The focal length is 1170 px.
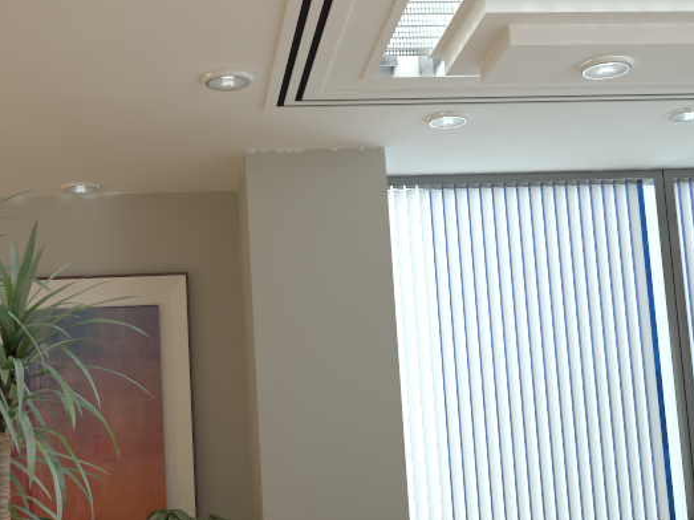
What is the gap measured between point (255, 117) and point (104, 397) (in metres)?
2.16

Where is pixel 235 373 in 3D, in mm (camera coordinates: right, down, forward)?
(-694, 707, 7253)

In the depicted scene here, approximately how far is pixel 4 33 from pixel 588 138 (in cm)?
346

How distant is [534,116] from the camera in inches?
246

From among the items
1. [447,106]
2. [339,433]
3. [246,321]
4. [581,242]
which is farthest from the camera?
[581,242]

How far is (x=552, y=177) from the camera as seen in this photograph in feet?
24.5

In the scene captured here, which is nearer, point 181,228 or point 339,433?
point 339,433

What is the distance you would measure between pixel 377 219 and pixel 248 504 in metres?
1.96

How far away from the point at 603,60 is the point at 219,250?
10.6 feet

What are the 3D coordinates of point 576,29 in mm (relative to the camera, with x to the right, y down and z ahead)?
(911, -912, 4689)

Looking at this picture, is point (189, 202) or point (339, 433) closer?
point (339, 433)

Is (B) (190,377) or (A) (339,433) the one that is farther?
(B) (190,377)

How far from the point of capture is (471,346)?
7.31m

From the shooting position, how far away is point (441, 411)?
7.22 m

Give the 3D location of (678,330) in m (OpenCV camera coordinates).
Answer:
(2.10, 0.45, 7.42)

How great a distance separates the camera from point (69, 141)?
20.3 feet

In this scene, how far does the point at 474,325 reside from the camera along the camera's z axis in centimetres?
735

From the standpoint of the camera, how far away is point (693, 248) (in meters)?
7.65

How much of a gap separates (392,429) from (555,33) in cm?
257

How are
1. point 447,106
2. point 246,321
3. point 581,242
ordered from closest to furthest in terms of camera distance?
point 447,106
point 246,321
point 581,242

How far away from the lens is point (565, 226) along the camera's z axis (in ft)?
24.8

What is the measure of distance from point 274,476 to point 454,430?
1428mm

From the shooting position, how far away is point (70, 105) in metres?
5.60
